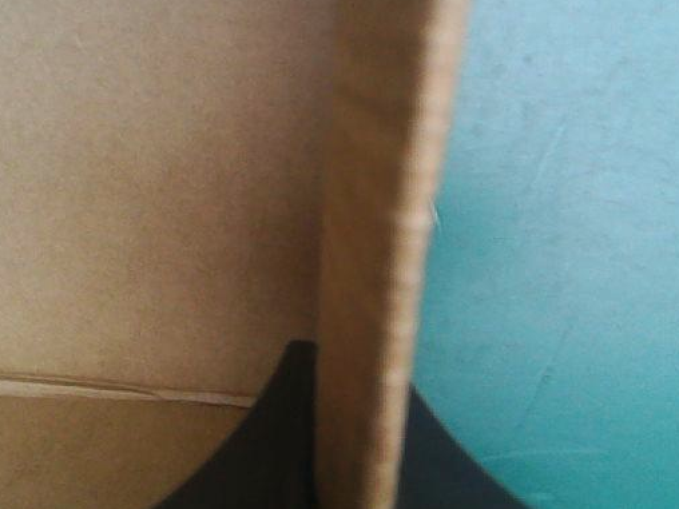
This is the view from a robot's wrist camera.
[request] I want to know how far point (x=103, y=352) is from the camera. No need to be exact.
[reply] roughly 169 millimetres
[request] Estimate the distance from the camera to point (x=267, y=140). No need to be exact.
[reply] roughly 153 millimetres
[request] If I'm looking through this camera, how far away is point (x=627, y=352)? No need to be exact.
[reply] roughly 176 millimetres
[request] Estimate depth: point (x=419, y=384). No need to be exact.
[reply] roughly 179 millimetres
[request] Calculate the distance from point (x=449, y=397) to point (x=419, y=384). No need to be exact.
[reply] roughly 9 millimetres
